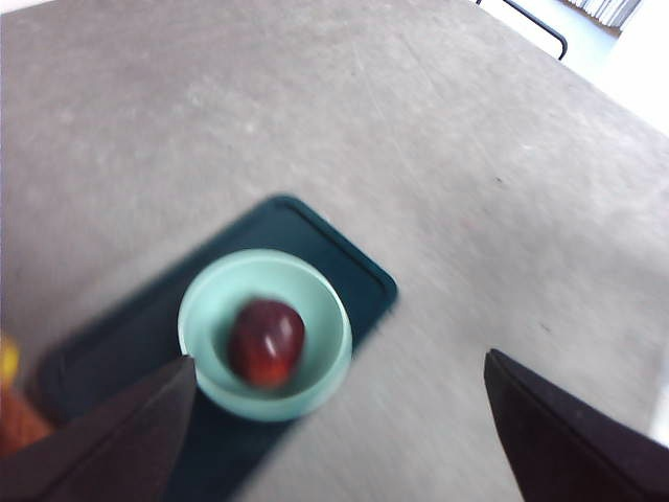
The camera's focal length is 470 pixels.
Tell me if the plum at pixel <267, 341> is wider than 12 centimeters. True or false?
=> false
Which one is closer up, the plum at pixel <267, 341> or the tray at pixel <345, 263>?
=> the plum
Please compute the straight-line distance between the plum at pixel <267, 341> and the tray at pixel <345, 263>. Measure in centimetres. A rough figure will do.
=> 14 centimeters
